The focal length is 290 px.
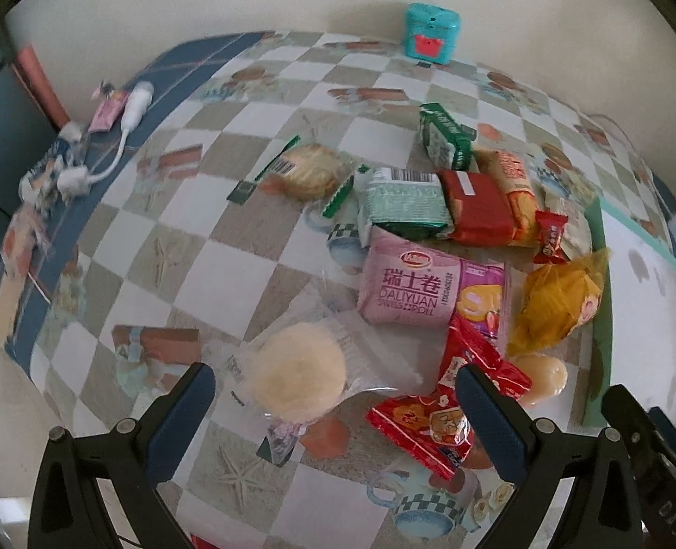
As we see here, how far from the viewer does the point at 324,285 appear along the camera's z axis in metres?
0.197

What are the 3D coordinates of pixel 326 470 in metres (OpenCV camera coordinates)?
(-0.007, 0.123, 0.148)

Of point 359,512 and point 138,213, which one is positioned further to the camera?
point 138,213

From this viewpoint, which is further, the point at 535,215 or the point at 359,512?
the point at 535,215

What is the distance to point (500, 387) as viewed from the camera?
13.6 centimetres

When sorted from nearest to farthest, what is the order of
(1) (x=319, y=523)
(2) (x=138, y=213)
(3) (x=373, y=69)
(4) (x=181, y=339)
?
(1) (x=319, y=523) → (4) (x=181, y=339) → (2) (x=138, y=213) → (3) (x=373, y=69)

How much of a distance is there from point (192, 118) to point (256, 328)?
0.922ft

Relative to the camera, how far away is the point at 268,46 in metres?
0.361

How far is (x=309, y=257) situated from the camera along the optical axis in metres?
0.205

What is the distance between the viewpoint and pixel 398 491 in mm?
140

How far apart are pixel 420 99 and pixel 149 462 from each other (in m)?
0.380

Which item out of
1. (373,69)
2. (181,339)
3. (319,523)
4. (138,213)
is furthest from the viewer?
(373,69)

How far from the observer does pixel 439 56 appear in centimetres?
31.6

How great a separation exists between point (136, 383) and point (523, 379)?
273mm

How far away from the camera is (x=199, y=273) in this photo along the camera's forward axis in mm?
202

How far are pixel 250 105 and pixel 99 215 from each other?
0.217 meters

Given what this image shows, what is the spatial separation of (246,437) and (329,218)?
0.169 metres

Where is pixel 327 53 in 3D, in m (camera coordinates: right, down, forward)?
(-0.015, -0.338, 0.338)

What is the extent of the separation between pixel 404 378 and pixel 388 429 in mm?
37

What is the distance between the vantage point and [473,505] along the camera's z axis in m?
0.131

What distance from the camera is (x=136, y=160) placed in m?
0.260

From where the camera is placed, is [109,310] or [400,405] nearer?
[400,405]

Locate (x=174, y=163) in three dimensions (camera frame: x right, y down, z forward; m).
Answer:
(-0.174, -0.121, 0.252)
